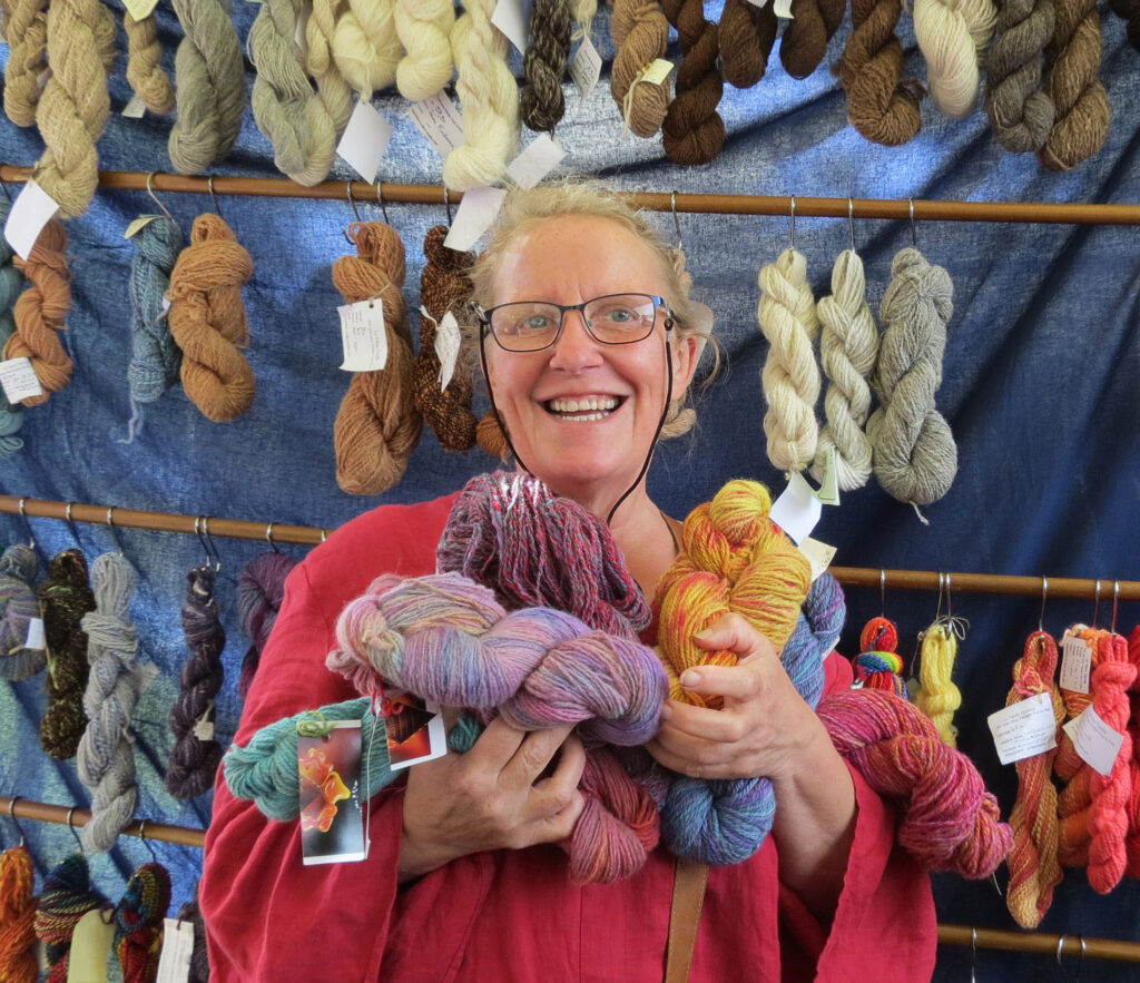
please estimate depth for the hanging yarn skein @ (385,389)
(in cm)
144.9 centimetres
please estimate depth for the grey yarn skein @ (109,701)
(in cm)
157.2 centimetres
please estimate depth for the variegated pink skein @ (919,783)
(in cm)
109.3 centimetres
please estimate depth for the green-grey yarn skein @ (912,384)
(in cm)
139.4 centimetres
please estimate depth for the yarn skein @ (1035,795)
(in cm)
140.8 centimetres
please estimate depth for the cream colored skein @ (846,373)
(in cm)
141.1 centimetres
